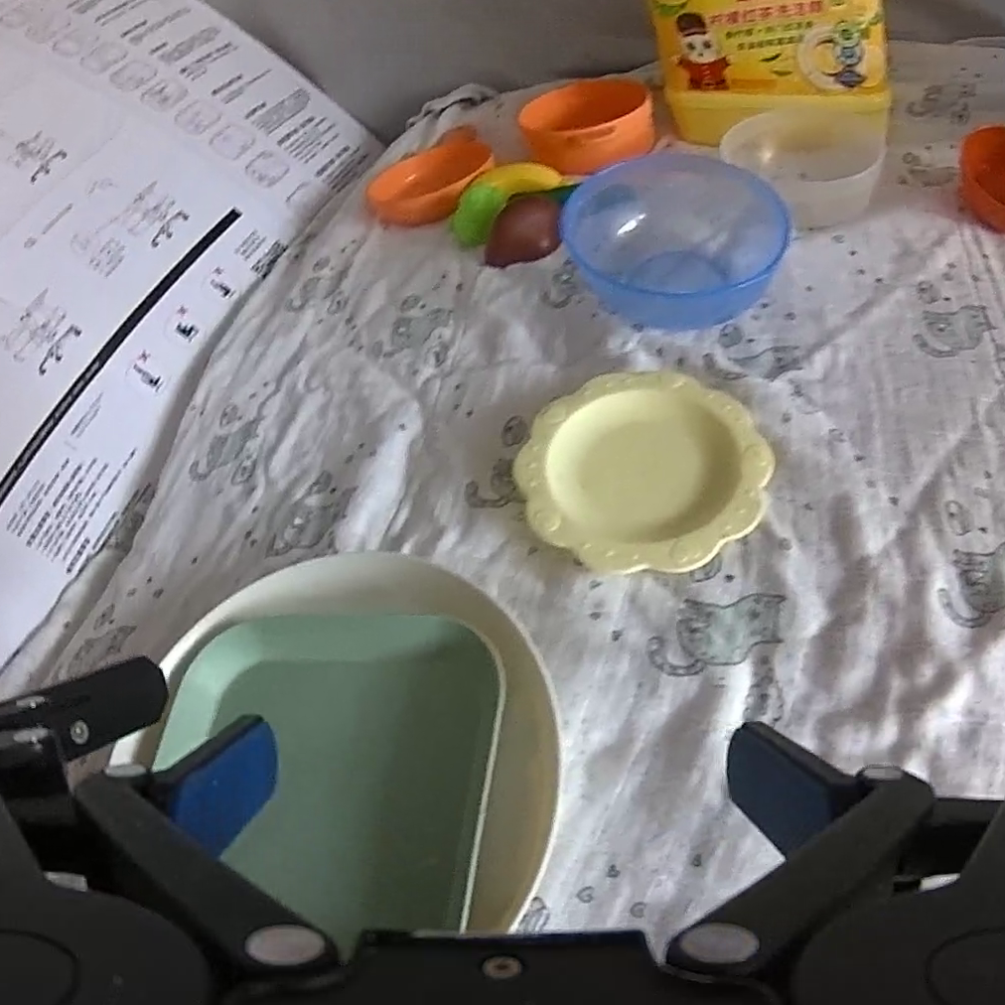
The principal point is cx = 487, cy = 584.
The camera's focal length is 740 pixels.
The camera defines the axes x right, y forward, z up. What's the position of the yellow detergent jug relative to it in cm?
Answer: (15.8, 33.1, 31.7)
